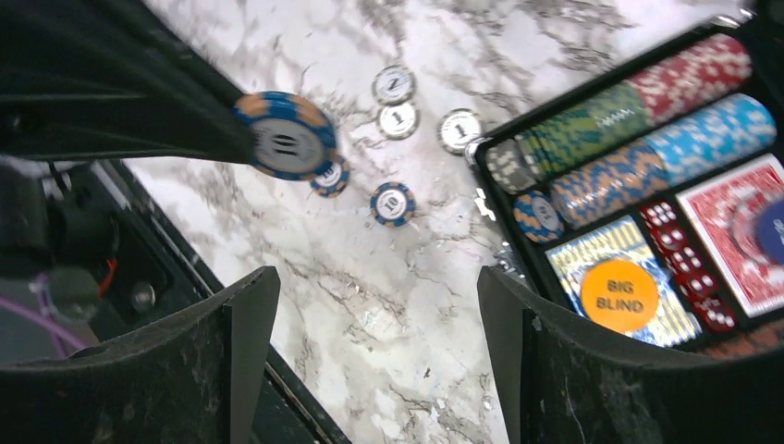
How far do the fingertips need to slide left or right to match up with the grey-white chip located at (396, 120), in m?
0.007 to the right
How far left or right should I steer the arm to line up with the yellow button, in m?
0.158 to the right
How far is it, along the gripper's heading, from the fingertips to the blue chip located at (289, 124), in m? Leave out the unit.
0.033
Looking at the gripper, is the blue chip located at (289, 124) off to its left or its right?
left
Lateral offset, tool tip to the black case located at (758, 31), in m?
0.248 to the right
